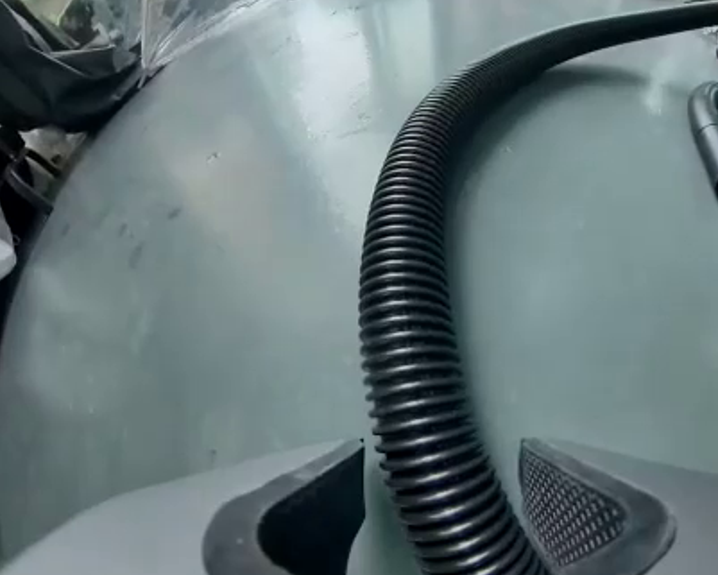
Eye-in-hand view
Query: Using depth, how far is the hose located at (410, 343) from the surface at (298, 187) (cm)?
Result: Close to 14.9 cm.
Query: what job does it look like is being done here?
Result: probably handling a flexible hose
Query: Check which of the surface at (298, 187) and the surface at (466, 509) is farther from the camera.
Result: The surface at (298, 187) sits farther back.
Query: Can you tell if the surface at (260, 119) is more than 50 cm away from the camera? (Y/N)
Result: N.
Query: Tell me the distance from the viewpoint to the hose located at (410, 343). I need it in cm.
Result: The hose located at (410, 343) sits about 11.1 cm away.
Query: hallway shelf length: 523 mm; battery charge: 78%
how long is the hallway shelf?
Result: the hallway shelf is 523 mm long.
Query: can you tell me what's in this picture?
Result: a black ribbed hose curves across a shiny grey-green surface, with two dark gripper fingers at the bottom and some dark items off to the left.
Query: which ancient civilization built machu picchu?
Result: the inca
